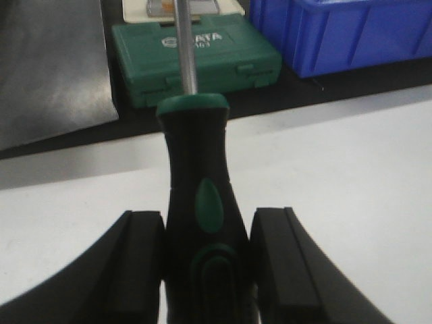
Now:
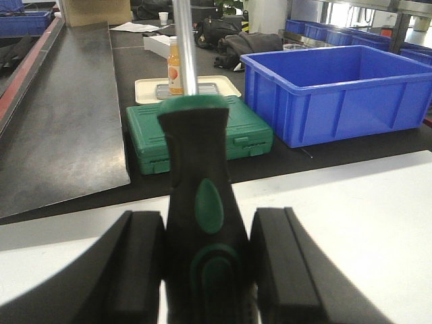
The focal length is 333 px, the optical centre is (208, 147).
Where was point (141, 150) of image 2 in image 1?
[130, 80]
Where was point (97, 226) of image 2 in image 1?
[85, 166]
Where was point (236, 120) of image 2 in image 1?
[240, 43]
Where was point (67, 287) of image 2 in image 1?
on the gripper
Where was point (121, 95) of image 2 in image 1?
[106, 11]
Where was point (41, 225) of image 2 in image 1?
[23, 164]
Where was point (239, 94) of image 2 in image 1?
[243, 12]
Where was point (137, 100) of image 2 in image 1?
[125, 18]
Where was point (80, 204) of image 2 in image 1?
[65, 140]
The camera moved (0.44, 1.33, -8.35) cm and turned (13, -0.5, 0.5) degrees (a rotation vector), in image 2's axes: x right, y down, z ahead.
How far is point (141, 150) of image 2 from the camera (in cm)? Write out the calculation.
Same point in image 1: (130, 80)
Lens distortion: small
With the camera's turn undone = (130, 80) rotated by (-13, 0.5, -0.5) degrees = (134, 157)
Parallax in x = 134 − 141 = -7 px, too small to triangulate
Estimated depth ≈ 74.0 cm
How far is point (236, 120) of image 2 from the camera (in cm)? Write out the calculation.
Same point in image 1: (240, 43)
Lens distortion: small
With the camera's turn undone = (240, 43) rotated by (-13, 0.5, -0.5) degrees = (241, 121)
Parallax in x = 241 − 236 = 5 px, too small to triangulate
Estimated depth ≈ 86.5 cm
